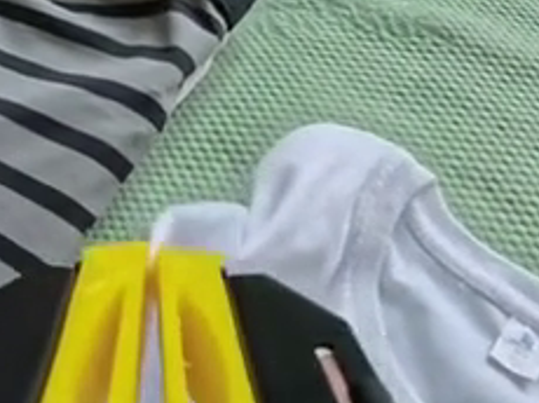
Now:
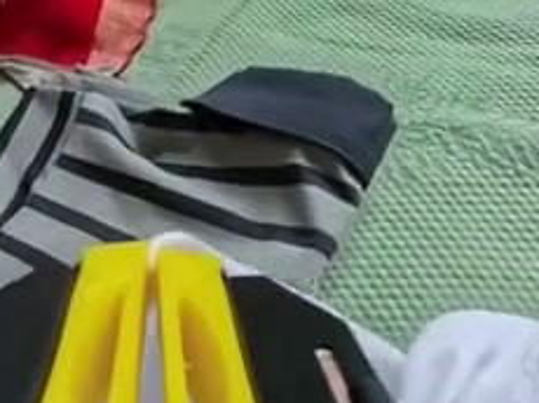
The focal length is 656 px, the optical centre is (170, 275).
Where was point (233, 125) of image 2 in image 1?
out of view
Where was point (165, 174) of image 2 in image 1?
[55, 8]
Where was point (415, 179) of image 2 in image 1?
[284, 34]
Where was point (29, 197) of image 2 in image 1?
out of view
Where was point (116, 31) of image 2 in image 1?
out of view
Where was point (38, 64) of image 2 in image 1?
out of view
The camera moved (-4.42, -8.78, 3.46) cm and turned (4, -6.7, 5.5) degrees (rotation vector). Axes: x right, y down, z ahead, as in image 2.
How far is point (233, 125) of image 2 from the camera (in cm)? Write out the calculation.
In image 1: out of view, so can't triangulate
Depth by eye ≈ 42.1 cm
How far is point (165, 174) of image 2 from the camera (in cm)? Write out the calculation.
In image 1: (55, 8)
Lens distortion: too large to triangulate
Depth by eye ≈ 42.6 cm
